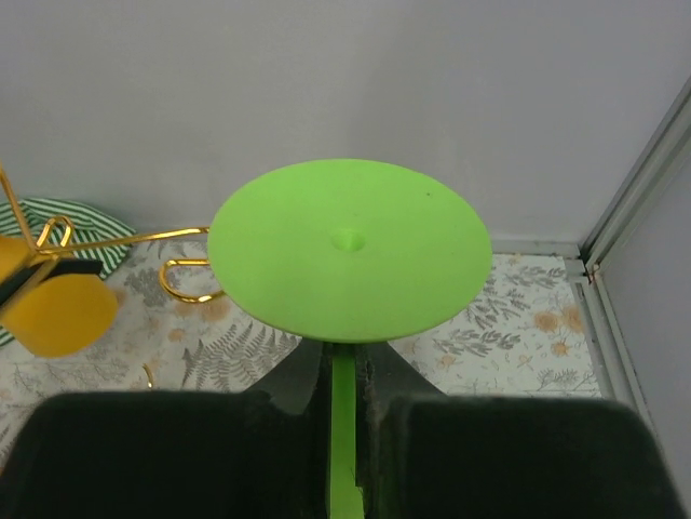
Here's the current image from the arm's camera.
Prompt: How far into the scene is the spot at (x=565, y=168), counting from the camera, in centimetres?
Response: Somewhere near 51.5 cm.

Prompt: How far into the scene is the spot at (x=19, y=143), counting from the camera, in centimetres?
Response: Somewhere near 54.2 cm.

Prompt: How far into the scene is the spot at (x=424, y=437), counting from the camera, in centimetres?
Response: Somewhere near 3.2 cm.

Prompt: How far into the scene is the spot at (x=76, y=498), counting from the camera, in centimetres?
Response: Somewhere near 3.0 cm.

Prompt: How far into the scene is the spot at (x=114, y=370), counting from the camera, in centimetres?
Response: Somewhere near 50.4 cm.

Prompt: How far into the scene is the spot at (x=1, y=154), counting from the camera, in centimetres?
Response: Somewhere near 56.0 cm.

